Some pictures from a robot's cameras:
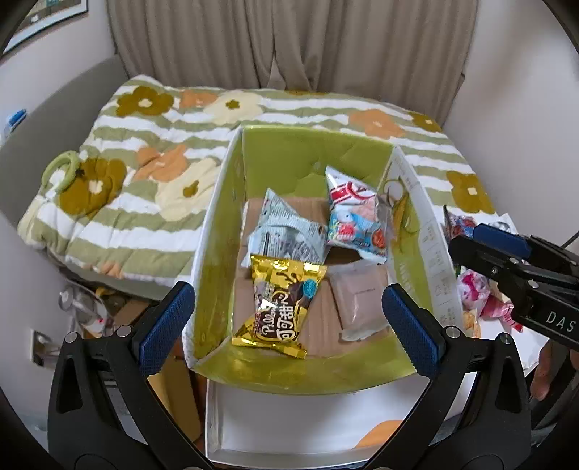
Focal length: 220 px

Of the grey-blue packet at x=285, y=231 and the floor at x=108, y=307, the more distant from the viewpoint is the floor.
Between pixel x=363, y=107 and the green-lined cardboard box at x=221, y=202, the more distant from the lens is pixel x=363, y=107.
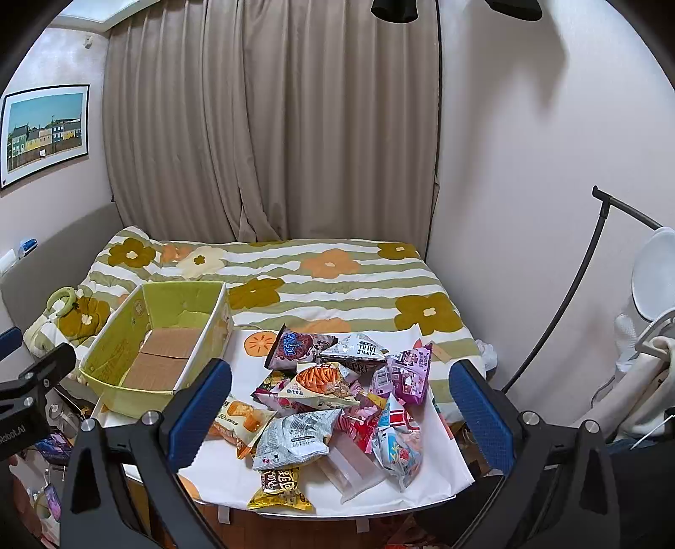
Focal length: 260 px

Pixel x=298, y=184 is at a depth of 148 cm.
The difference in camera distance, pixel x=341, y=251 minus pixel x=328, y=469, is 109 cm.
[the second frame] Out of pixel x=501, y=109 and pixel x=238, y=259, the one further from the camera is pixel x=238, y=259.
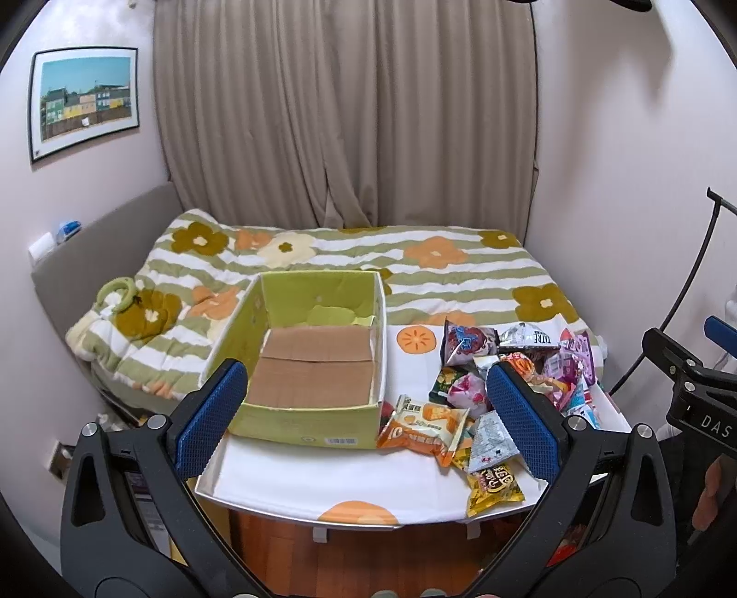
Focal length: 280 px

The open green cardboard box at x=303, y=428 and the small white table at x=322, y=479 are 9 cm apart.
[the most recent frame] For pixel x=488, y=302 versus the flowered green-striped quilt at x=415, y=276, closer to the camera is pixel x=488, y=302.
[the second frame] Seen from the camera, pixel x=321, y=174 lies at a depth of 144 cm.
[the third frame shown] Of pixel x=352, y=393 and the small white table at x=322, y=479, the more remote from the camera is pixel x=352, y=393.
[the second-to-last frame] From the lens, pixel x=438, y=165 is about 138 cm away.
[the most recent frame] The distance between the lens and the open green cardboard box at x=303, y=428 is 35 cm.
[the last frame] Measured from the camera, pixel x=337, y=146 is 135 cm away.
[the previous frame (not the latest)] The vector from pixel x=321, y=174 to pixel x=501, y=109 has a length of 106 cm.
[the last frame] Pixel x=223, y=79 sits 113 cm from the camera.
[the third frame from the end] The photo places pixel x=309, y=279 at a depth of 26 cm.
